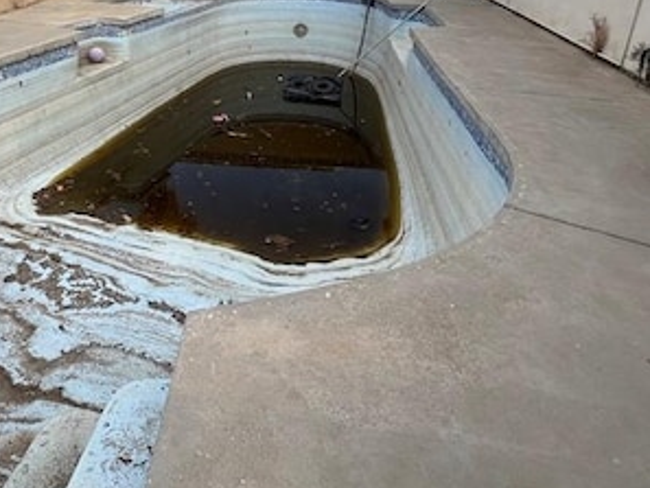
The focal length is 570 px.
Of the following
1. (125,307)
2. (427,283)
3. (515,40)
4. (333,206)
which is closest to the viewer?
(427,283)

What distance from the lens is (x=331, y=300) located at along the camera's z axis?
6.98 ft

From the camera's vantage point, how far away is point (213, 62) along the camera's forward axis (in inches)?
333

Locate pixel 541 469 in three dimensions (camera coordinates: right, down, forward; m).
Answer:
(0.51, 0.54, 1.64)

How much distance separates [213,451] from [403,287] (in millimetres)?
992

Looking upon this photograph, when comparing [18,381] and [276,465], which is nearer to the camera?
[276,465]

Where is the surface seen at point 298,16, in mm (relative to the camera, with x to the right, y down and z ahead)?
(-472, -3882, 9240)

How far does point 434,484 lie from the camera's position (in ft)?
5.09

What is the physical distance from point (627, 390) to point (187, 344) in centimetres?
132

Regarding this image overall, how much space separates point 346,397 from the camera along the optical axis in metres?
1.75

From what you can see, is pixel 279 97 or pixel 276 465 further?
pixel 279 97

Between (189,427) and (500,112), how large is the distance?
3.24 m

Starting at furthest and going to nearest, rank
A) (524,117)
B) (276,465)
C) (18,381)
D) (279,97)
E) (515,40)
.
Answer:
(279,97) > (515,40) > (524,117) > (18,381) > (276,465)

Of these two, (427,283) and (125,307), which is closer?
(427,283)

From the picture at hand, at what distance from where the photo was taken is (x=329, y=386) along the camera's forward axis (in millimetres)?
1774

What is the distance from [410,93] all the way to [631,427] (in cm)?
508

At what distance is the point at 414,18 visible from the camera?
774 cm

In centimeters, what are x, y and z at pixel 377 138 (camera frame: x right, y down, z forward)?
(55, -126, 668)

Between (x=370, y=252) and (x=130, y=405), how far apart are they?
2.68m

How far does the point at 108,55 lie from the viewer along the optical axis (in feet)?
20.4

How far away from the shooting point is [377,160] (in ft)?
20.2

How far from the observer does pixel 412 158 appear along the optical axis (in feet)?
18.5

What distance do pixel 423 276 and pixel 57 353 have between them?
2.01 m
